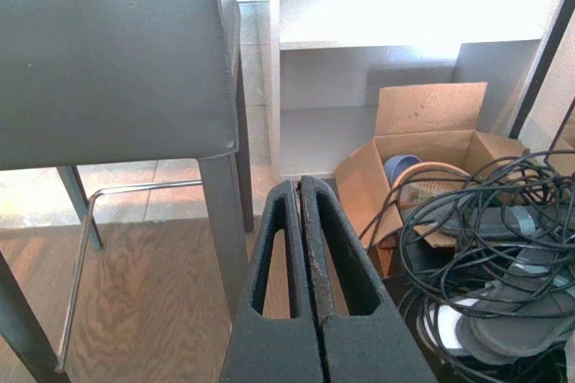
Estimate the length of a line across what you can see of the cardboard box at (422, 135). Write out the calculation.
Physical span ≈ 35.5 cm
Edge pixels: (335, 177), (479, 108)
Apparent span = √((479 - 335)² + (177 - 108)²) = 160 px
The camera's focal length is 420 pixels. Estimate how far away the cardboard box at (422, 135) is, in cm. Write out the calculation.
Distance = focal length × physical span / apparent span = 420 × 35.5 / 160 = 93.2 cm
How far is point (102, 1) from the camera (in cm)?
33.6
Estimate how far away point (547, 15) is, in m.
0.836
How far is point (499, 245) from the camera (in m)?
0.582
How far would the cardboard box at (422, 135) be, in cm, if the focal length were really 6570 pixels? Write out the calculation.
Distance = focal length × physical span / apparent span = 6570 × 35.5 / 160 = 1457.7 cm
